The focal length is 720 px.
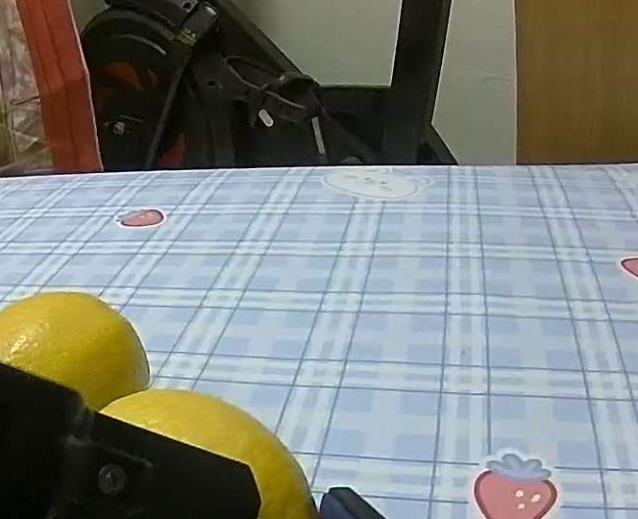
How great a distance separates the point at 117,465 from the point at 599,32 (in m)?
0.521

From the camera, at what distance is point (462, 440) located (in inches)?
8.51

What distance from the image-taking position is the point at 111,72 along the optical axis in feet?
4.287

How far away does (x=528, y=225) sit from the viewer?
0.355 metres

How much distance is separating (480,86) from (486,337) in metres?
1.041

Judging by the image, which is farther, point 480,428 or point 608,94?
point 608,94

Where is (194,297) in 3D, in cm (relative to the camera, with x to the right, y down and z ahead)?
(-5.4, 1.6, 30.8)

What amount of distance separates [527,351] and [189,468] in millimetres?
180

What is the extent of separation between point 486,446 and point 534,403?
0.091 feet

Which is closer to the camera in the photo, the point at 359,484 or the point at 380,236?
the point at 359,484

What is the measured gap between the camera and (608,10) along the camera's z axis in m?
0.493

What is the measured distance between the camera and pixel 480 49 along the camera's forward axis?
1198 mm

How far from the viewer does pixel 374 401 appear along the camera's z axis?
23.7 cm

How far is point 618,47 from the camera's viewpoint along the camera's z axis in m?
0.501

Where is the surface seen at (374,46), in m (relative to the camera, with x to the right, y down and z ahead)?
(0.113, -0.400, 1.320)

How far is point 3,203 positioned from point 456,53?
966 millimetres

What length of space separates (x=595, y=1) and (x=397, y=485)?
0.439 meters

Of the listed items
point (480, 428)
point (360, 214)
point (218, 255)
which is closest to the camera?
point (480, 428)

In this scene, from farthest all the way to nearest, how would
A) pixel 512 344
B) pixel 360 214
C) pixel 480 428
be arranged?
pixel 360 214, pixel 512 344, pixel 480 428

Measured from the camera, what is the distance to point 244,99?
898mm

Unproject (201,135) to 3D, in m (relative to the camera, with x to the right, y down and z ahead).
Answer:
(-0.206, -0.225, 1.268)

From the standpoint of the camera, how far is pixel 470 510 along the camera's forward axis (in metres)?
0.190

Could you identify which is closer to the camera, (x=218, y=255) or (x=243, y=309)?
(x=243, y=309)
